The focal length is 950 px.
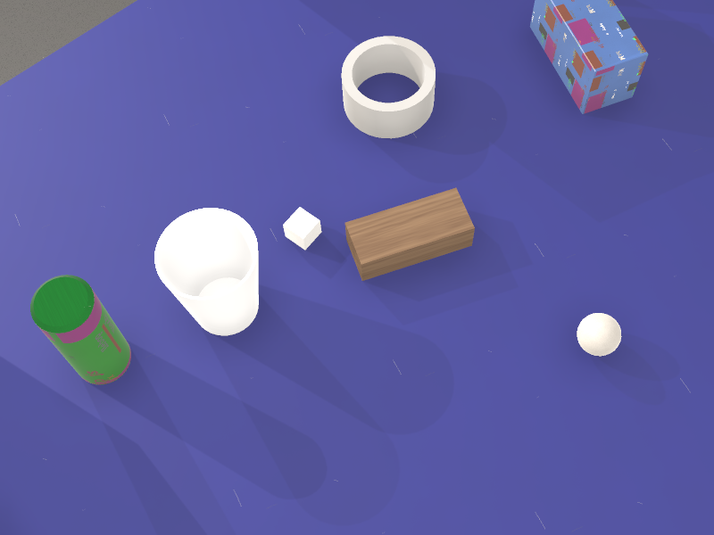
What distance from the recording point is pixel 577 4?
984mm

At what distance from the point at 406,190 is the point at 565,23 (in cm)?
23.6

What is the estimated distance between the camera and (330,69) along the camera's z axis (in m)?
1.048

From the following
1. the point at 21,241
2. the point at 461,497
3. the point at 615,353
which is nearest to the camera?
the point at 461,497

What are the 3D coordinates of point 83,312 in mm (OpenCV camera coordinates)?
(-224, 37, 778)

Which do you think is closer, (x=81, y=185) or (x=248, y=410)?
(x=248, y=410)

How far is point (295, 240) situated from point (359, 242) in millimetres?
71

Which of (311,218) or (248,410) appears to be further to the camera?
(311,218)

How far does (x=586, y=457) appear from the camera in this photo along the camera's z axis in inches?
33.29

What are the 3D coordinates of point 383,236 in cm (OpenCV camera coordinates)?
(2.5, -3.0, 91.1)

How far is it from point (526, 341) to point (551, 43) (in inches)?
13.41

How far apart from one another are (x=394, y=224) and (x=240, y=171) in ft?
0.604

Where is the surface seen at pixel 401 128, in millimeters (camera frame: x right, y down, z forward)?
(46, -145, 992)

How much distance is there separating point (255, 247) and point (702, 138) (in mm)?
494

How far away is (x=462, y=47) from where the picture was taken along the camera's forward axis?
1.056 metres

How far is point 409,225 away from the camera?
91.6cm

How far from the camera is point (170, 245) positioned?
0.847m

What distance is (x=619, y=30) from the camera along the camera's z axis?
3.172 feet

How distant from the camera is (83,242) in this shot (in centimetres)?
96.0

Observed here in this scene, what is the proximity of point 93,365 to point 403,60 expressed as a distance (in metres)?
0.455

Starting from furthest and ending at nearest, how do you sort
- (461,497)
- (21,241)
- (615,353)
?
(21,241), (615,353), (461,497)

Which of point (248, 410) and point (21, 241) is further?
point (21, 241)

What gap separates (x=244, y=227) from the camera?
841 mm
